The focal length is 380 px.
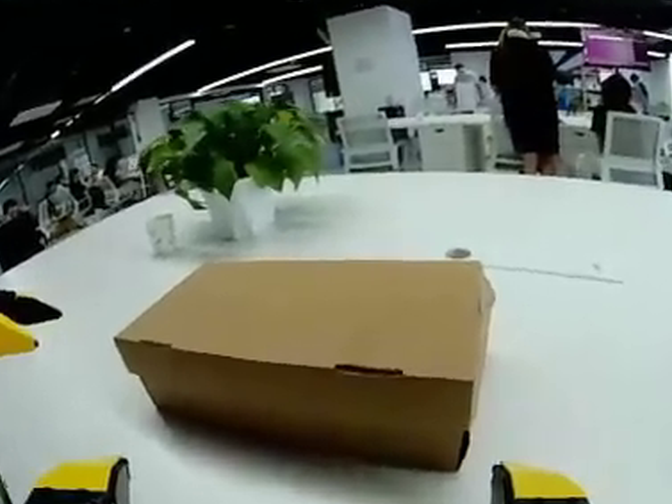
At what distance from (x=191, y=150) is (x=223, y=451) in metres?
0.568

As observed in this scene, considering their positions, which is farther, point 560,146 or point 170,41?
point 170,41

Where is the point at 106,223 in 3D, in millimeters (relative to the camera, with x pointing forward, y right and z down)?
(1412, -985, -145)

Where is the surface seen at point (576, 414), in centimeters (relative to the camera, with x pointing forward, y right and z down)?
(24.0, 19.9, 12.4)

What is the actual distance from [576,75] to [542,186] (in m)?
5.533

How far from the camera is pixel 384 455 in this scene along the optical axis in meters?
0.237

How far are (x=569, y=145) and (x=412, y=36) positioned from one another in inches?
150.95

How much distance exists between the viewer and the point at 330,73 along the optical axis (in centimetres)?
554.0

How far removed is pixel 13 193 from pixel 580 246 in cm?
686.4

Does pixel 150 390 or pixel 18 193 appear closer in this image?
pixel 150 390

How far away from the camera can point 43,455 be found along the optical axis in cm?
25.9

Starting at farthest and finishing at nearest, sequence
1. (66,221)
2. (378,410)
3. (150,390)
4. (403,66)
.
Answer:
(403,66) → (66,221) → (150,390) → (378,410)

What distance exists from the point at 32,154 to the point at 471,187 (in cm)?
665.6

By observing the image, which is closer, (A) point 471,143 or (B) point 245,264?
(B) point 245,264

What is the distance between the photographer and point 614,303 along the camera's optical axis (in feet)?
1.183

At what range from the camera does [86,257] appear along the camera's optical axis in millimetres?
958

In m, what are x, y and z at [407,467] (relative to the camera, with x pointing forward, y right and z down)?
(0.233, 0.053, 0.151)

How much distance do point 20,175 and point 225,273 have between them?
6.614m

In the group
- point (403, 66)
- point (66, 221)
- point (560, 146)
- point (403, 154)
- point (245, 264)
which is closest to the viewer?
point (245, 264)

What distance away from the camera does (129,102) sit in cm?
536.1

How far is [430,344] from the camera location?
22.0cm

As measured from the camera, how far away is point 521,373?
0.300 m

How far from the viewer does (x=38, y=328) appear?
0.547 m
